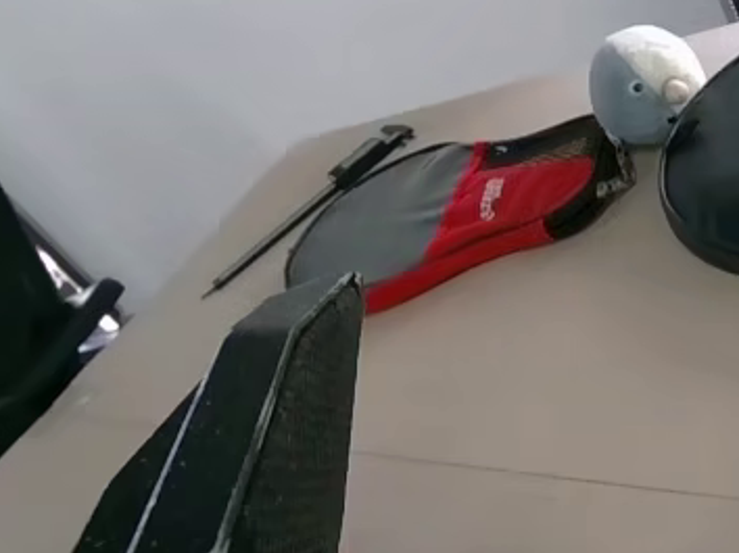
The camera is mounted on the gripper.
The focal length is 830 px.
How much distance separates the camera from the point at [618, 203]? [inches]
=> 18.1 inches
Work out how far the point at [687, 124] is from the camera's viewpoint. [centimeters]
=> 44.7 centimeters
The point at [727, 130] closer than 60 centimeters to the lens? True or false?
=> true
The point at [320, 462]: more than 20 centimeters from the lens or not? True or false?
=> false
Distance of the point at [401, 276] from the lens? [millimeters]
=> 510 millimeters
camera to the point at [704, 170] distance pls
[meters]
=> 0.403 meters
